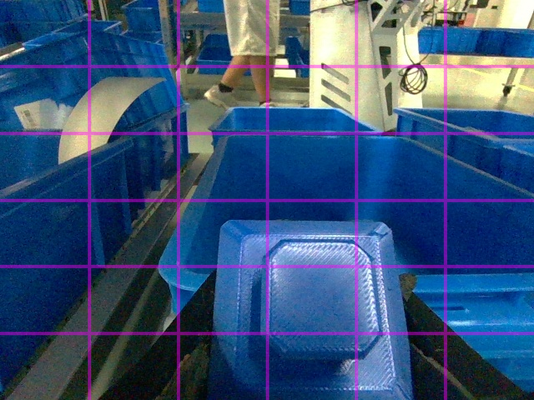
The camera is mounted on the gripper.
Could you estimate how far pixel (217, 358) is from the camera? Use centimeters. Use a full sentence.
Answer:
Seen from the camera, pixel (217, 358) lies at a depth of 6.3 centimeters.
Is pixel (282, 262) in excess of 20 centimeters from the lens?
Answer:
No.
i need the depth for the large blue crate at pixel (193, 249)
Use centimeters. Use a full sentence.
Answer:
The distance from the camera to the large blue crate at pixel (193, 249) comes out to 22.8 centimeters.
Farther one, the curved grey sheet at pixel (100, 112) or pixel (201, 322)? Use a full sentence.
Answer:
Of the curved grey sheet at pixel (100, 112) and pixel (201, 322), the camera is farther from the curved grey sheet at pixel (100, 112).
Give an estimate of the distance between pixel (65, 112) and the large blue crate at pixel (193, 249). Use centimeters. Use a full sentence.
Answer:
Going straight from pixel (65, 112) to the large blue crate at pixel (193, 249) covers 50.6 centimeters.
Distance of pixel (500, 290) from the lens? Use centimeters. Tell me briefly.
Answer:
The picture puts pixel (500, 290) at a depth of 18.0 centimeters.
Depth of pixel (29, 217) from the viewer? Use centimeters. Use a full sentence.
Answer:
From where the picture was taken, pixel (29, 217) is about 31.2 centimeters away.
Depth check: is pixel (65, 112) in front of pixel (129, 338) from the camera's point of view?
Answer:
No.
